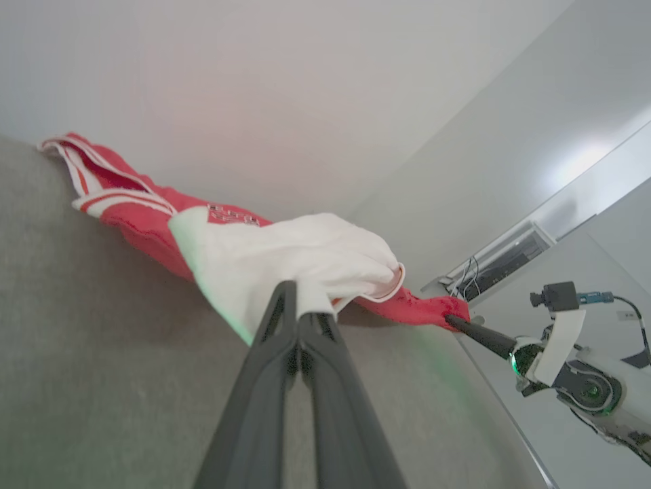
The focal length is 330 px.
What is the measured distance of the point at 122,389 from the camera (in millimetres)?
171

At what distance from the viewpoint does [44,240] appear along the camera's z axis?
203mm

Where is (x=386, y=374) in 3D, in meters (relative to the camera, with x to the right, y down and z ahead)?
(0.067, 0.143, 0.373)

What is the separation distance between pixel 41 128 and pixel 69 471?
1.127 feet

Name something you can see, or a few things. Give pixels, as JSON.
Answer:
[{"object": "bunched white sleeve", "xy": [304, 254]}]

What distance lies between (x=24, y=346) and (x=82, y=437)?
0.055m

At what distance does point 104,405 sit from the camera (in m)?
0.160

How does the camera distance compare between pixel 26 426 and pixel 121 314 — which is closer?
pixel 26 426

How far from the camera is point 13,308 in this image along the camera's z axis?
161 mm

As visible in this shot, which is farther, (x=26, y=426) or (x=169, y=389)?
(x=169, y=389)

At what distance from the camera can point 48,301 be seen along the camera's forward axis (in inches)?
6.96

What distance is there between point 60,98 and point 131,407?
321mm

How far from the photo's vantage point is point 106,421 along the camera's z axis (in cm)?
15.6

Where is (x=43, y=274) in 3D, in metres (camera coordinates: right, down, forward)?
(-0.170, 0.019, 0.186)

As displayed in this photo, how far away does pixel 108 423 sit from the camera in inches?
6.15

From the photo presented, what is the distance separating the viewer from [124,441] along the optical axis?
0.156m

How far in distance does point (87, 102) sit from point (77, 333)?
0.894 feet

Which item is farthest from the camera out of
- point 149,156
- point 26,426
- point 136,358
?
point 149,156
